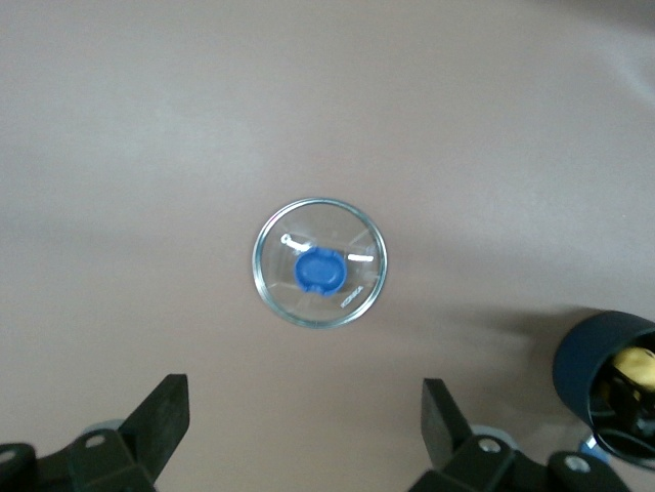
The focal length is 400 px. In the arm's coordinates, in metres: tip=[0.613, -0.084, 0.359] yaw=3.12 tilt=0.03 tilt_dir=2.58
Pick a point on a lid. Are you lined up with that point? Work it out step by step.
Lid: at (319, 255)
Where the gripper would land: (315, 276)
Offset right in the picture ~ 0.005 m
Offset up in the picture ~ 0.024 m
Picture right, in the arm's axes = (cos(yaw), sin(yaw)) = (cos(3.12), sin(3.12)) = (-1.000, 0.022)
Picture up, in the arm's axes = (-sin(yaw), cos(yaw)) = (-0.022, -1.000)
Move = offset right * picture right + offset up * picture up = 0.005 * (-1.000, 0.022) + 0.024 * (-0.022, -1.000) = (-0.006, -0.024) m
Goal = tip + move = (0.613, -0.084) + (-0.006, -0.024) = (0.607, -0.108) m
Length of the move = sqrt((-0.006)**2 + (-0.024)**2) = 0.025 m
Lined up (within 0.02 m)? 0.025 >= 0.02, so no
